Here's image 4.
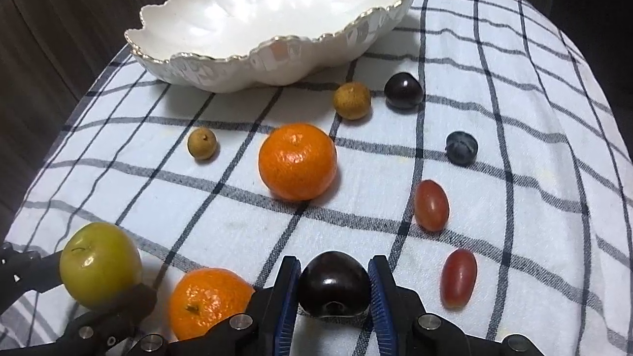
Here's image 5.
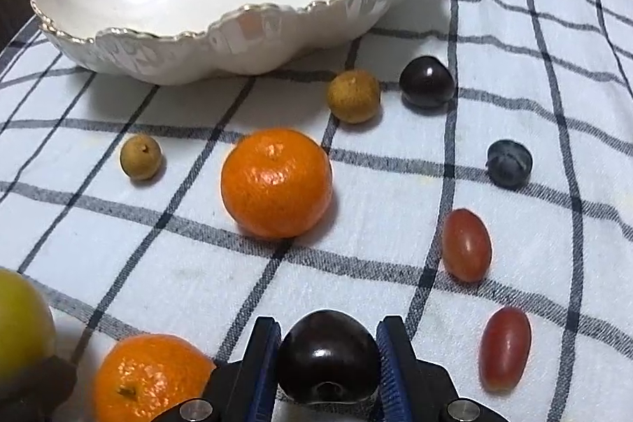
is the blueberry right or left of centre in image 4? right
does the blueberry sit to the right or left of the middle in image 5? right
